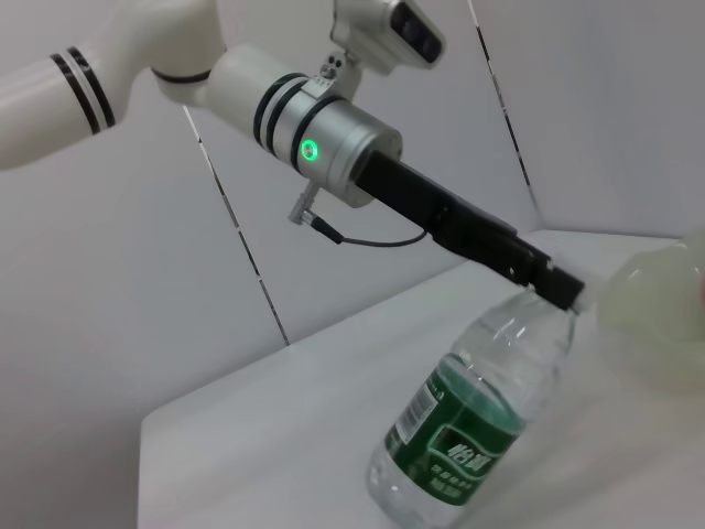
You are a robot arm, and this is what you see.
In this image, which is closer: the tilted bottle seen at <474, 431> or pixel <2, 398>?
tilted bottle seen at <474, 431>

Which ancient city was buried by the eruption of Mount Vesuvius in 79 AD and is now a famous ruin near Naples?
That city was Pompeii.

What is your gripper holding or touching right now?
The top of a plastic bottle.

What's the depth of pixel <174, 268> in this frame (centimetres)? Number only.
85.4

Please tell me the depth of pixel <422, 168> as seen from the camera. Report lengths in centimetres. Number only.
91.5

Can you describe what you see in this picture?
A white and silver robot arm with a black gripper reaches down to a clear plastic bottle with a green label on a white table, with a pale translucent object at the right edge.

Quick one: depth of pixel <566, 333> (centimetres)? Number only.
38.1

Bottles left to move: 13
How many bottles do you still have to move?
I still have 13 bottles to move.

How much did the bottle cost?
I can't tell that from a photo.

